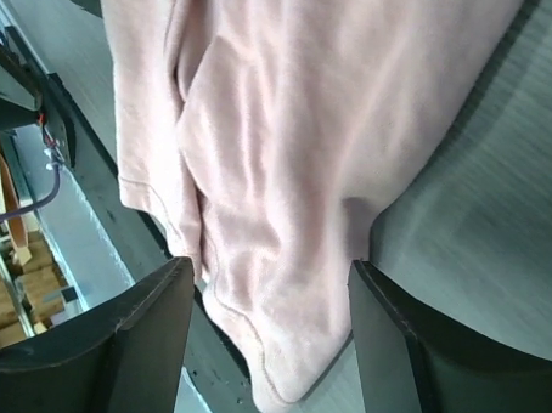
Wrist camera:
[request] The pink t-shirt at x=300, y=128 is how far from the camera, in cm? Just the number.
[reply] 16.5
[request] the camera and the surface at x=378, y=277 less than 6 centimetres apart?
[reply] No.
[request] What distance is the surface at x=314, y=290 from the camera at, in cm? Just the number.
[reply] 19.5
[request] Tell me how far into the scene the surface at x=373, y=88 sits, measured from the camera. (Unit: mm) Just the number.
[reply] 137
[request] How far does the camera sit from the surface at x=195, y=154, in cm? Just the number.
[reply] 22.1
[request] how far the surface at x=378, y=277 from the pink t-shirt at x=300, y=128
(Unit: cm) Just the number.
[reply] 6.4
